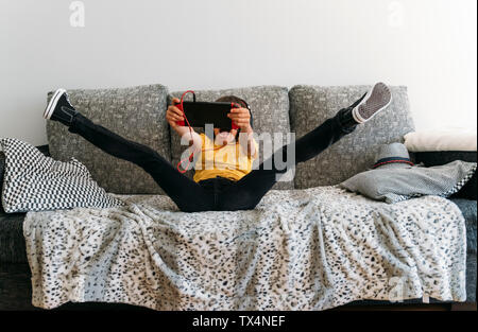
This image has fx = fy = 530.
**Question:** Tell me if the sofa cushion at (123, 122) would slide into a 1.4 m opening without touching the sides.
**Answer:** yes

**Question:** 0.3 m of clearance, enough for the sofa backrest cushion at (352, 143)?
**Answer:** no

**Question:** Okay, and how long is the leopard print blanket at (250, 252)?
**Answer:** Best guess, 1.59 m.

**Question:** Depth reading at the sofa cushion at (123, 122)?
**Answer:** Maybe 2.65 m.

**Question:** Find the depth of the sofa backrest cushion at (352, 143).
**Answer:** It's roughly 2.62 m from the lens.

